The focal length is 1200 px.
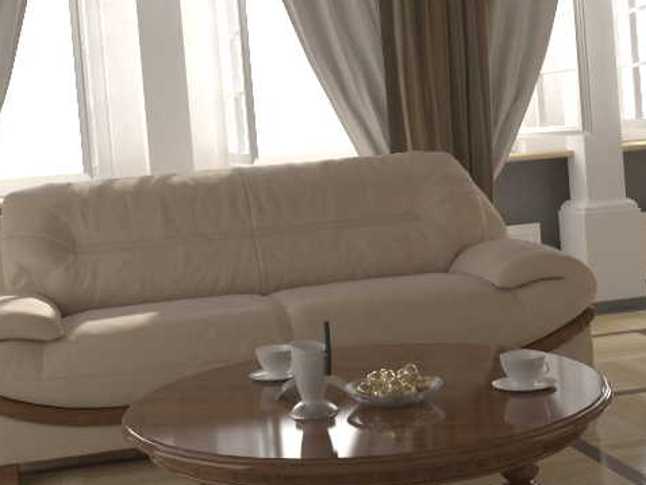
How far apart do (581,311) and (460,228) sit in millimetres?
636

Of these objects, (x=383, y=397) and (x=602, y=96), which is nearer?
(x=383, y=397)

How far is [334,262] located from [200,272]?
19.2 inches

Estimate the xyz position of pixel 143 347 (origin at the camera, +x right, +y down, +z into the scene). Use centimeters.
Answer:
(-55, 32, 372)

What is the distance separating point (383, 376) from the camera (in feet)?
9.03

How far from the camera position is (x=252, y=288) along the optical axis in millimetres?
4325

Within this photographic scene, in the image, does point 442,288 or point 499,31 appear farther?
point 499,31

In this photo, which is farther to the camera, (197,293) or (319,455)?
(197,293)

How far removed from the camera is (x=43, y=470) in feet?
12.8

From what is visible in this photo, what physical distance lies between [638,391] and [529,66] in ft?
5.62

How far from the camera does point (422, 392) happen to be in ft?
8.87

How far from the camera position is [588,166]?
232 inches

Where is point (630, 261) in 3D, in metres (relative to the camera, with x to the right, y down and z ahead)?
(1.50, 0.09, 5.92)

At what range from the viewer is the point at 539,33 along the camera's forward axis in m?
5.39

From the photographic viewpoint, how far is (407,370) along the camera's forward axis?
110 inches

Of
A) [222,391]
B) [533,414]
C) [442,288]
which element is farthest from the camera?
[442,288]

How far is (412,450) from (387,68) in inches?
119

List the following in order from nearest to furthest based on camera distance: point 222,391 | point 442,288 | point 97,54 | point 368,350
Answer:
point 222,391 → point 368,350 → point 442,288 → point 97,54

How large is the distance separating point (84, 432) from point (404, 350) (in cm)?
107

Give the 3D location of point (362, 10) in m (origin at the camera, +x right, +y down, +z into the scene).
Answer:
(0.17, -1.01, 5.18)

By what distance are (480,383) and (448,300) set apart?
1045mm

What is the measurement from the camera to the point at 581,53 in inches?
222

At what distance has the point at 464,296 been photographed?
3.97m
